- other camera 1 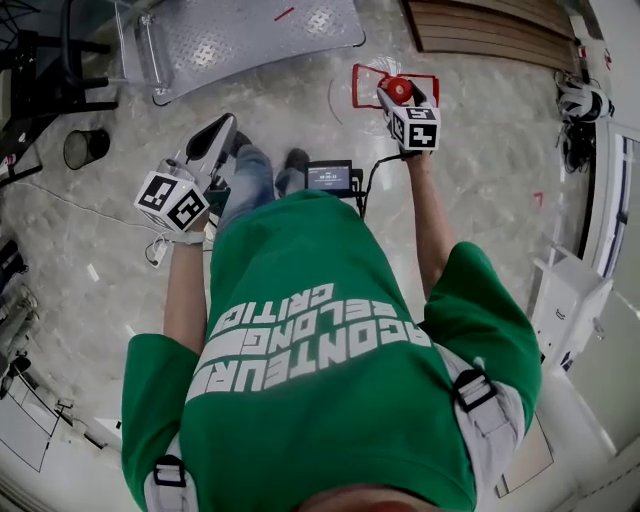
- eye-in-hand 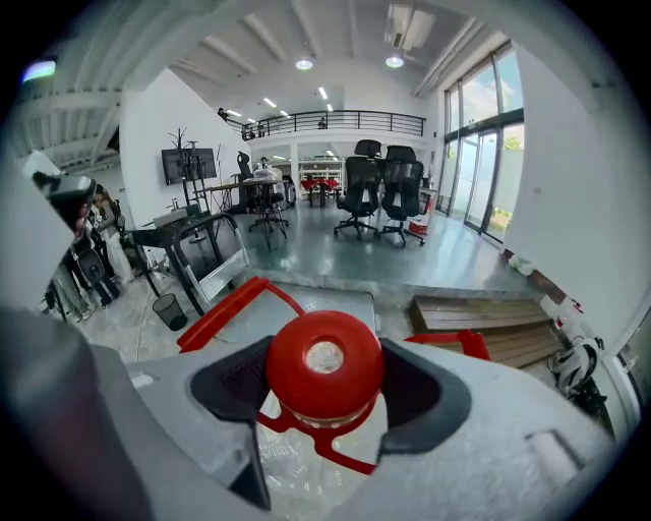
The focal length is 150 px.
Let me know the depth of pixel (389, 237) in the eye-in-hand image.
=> 2.10 m
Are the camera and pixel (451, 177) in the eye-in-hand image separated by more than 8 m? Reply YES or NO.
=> NO
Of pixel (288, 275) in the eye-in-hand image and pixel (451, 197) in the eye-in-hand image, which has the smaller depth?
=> pixel (288, 275) in the eye-in-hand image
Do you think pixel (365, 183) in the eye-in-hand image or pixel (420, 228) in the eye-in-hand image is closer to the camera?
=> pixel (365, 183) in the eye-in-hand image
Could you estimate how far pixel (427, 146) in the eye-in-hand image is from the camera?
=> 4.33 m
